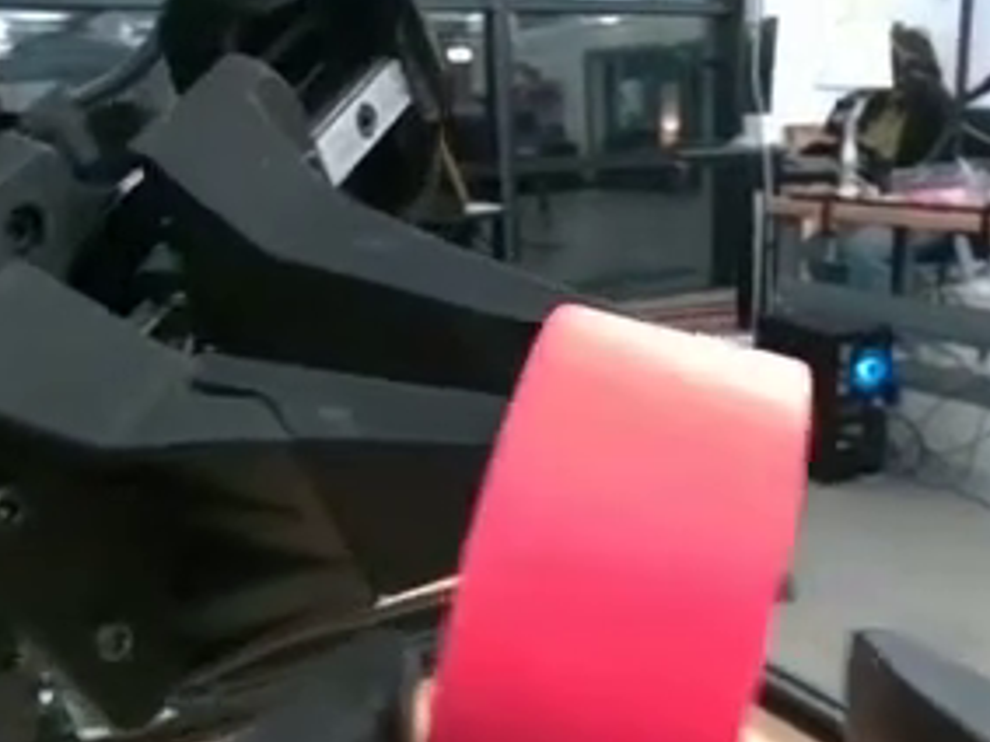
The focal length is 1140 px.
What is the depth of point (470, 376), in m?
0.143
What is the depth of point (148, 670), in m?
0.151
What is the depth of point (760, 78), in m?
4.487
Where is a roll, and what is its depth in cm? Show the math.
Location: (610, 628)
Endpoints: (460, 591), (759, 666)
Size in the image = √((759 - 460)² + (666 - 591)²) = 308 px
True size ≈ 2.4 cm
Distance = focal length × true size / size in the image = 1140 × 2.4 / 308 = 8.9 cm
